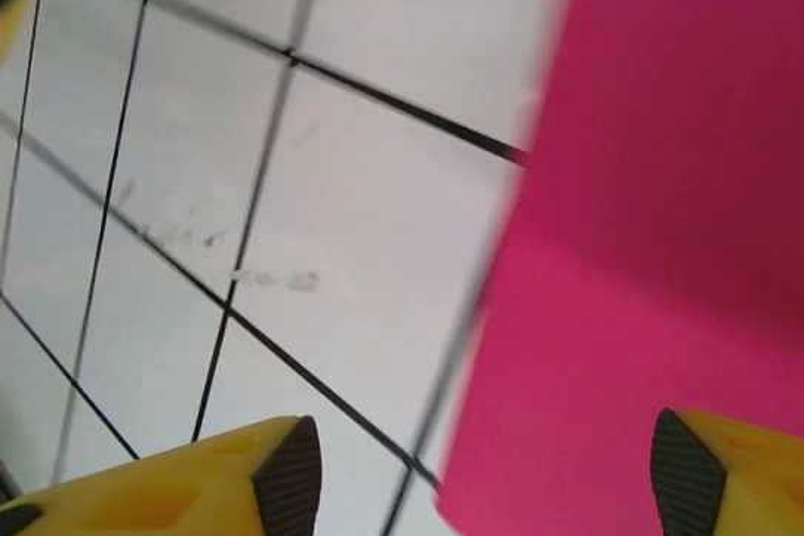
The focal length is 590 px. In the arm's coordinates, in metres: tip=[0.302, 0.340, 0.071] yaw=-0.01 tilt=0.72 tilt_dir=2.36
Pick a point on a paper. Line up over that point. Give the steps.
Paper: pixel (742, 206)
Where the gripper would land: (616, 367)
Gap right in the picture ≈ 0.030 m
Gap up in the picture ≈ 0.038 m
Picture right, in the arm's axes = (cos(yaw), sin(yaw)) = (cos(-0.01), sin(-0.01)) = (1.000, -0.010)
Picture up, in the arm's axes = (-sin(yaw), cos(yaw)) = (0.010, 1.000)
Move = gap right * picture right + gap up * picture up = 0.030 * (1.000, -0.010) + 0.038 * (0.010, 1.000) = (0.030, 0.038) m
Goal = tip + move = (0.302, 0.340) + (0.030, 0.038) = (0.332, 0.378) m
Length of the move = sqrt(0.030^2 + 0.038^2) = 0.048 m
Lined up already (within 0.02 m)? 0.048 >= 0.02, so no
